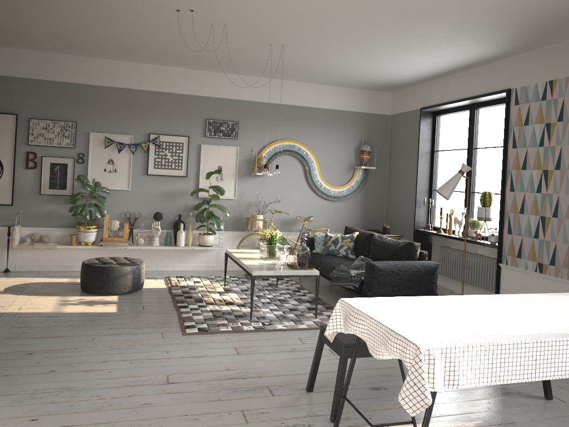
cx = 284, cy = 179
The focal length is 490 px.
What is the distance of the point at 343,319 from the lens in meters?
2.71

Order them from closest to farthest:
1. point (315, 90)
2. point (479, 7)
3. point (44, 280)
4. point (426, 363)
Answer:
point (426, 363) < point (479, 7) < point (44, 280) < point (315, 90)

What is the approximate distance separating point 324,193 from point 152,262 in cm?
287

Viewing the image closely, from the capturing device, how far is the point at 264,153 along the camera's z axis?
766cm

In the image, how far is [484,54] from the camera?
5687mm

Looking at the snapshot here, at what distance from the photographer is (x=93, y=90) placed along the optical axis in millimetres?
6934

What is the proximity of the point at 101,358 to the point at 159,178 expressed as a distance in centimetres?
377

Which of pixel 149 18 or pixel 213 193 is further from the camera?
pixel 213 193

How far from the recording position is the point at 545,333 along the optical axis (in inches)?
90.2

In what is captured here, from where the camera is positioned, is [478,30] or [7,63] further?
[7,63]

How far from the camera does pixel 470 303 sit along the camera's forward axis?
2814 mm

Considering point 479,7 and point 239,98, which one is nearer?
point 479,7

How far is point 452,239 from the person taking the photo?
659 cm

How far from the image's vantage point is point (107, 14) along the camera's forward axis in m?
4.96

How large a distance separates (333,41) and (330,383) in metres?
3.59

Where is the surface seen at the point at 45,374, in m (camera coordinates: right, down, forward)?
(-1.66, 1.35, 3.40)

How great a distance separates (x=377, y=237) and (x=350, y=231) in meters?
0.78

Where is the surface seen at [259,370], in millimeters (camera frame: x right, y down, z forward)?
(-185, 1421, 3678)

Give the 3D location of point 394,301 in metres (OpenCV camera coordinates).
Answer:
(0.62, 0.68, 2.77)

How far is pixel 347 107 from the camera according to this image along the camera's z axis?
8106mm

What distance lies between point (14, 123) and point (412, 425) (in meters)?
6.15

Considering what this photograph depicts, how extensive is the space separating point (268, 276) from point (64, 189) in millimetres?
3566

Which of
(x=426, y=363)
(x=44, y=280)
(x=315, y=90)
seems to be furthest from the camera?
(x=315, y=90)
